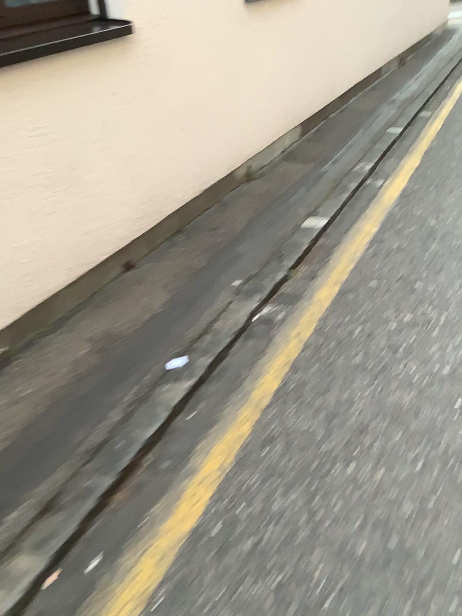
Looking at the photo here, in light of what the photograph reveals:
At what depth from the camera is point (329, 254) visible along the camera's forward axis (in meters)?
3.19

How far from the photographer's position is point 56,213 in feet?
8.28

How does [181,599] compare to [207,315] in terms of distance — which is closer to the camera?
[181,599]

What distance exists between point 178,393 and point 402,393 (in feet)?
2.47

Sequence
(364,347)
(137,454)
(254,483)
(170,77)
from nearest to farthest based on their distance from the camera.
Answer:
(254,483)
(137,454)
(364,347)
(170,77)

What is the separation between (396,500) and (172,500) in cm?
61

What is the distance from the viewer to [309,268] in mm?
3039

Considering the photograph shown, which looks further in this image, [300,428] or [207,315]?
[207,315]

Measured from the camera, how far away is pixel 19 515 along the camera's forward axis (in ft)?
5.47

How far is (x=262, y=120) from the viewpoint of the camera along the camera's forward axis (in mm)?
4495

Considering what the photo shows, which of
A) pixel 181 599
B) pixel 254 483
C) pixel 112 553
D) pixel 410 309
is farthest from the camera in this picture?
pixel 410 309

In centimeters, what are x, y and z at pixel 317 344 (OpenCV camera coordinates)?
(34, 14, 238)

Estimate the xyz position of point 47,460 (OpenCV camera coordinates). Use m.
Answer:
(-0.55, 0.46, 1.86)

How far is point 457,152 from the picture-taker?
4.68m

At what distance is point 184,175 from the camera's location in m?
3.49

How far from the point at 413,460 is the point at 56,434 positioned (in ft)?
3.60

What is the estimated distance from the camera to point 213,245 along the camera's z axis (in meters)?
3.26

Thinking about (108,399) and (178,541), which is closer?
(178,541)

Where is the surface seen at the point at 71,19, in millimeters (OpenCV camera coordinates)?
(-666, -1203, 2604)

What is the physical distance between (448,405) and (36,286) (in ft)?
5.27

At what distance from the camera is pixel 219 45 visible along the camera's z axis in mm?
3669

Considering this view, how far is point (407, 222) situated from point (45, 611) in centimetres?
279

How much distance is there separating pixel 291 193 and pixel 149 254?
49.1 inches
